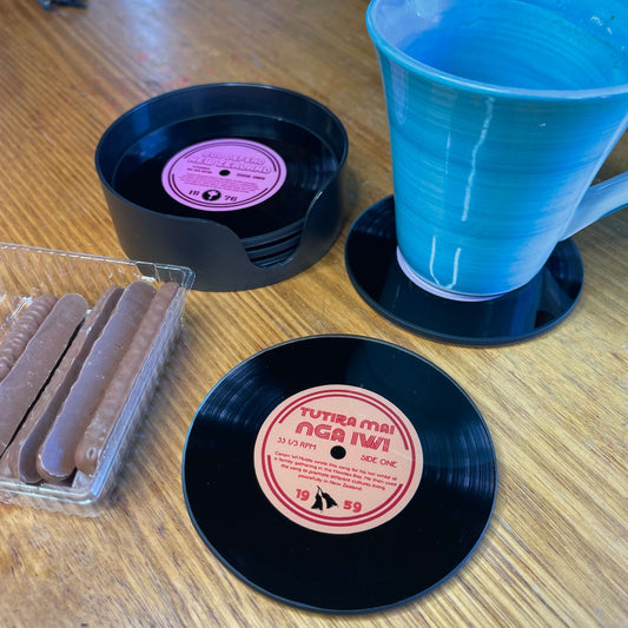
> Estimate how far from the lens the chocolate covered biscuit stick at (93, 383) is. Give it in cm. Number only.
33.7
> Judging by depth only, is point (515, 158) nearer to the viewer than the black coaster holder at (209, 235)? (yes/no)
Yes
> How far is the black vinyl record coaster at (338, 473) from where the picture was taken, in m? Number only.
0.328
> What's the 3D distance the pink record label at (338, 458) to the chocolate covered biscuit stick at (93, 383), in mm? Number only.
88
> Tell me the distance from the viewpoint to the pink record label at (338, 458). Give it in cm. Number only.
33.2
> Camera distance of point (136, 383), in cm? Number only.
33.5
